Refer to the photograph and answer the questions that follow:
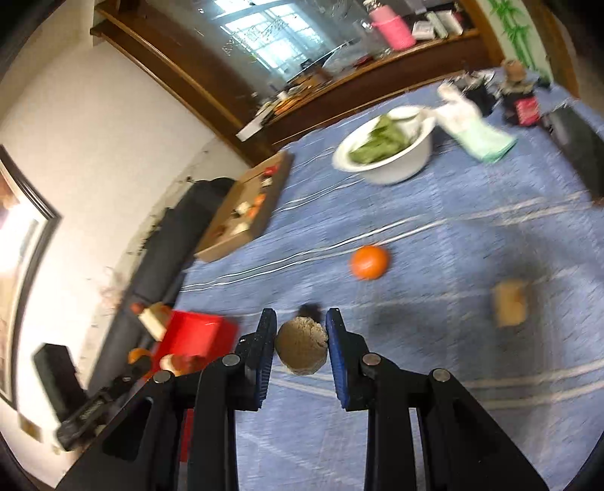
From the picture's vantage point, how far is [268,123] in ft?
2.999

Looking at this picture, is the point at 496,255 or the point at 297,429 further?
the point at 297,429

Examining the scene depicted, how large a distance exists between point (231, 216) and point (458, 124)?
1.857 ft

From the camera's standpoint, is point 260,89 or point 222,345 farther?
point 260,89

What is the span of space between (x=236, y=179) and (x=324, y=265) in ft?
4.908

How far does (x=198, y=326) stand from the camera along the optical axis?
15.32 inches

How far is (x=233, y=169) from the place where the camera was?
155.5cm

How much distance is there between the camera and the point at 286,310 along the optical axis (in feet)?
0.879

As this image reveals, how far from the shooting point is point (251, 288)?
347mm

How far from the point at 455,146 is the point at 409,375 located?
11.61 inches

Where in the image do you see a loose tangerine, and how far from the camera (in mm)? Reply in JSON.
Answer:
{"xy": [369, 261], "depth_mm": 203}

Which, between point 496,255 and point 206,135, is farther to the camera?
point 206,135

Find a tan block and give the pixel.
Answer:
[510,307]

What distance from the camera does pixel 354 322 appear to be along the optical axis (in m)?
0.201

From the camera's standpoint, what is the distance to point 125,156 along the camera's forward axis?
1.095 meters

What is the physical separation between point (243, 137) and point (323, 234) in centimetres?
100.9

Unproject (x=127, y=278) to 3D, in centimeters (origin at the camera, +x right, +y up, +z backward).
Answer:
(-110.0, -15.0, -116.4)

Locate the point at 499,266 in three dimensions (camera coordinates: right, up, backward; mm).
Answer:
(154, -9, -131)

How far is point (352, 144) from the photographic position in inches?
12.30
